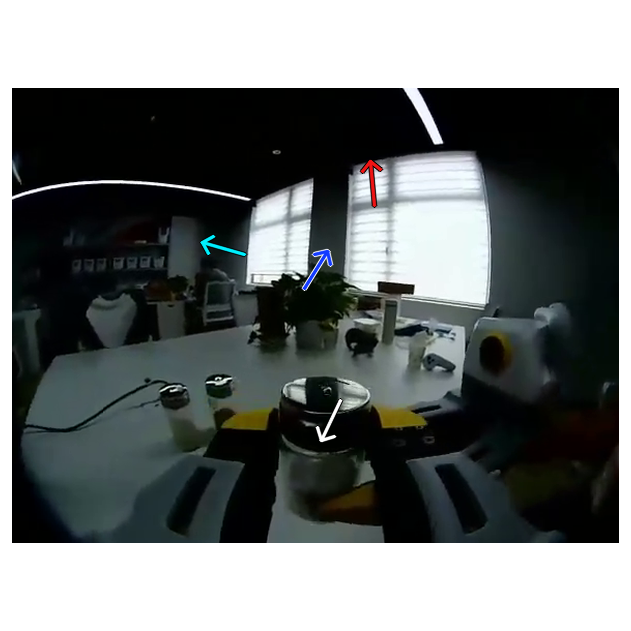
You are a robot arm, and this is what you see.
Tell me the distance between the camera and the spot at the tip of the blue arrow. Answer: 9.2 feet
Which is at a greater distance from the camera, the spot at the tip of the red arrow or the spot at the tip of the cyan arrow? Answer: the spot at the tip of the cyan arrow
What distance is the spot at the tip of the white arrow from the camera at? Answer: 0.3 feet
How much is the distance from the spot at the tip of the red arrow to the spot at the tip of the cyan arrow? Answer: 13.3 feet
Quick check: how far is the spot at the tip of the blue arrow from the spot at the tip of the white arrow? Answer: 9.5 feet
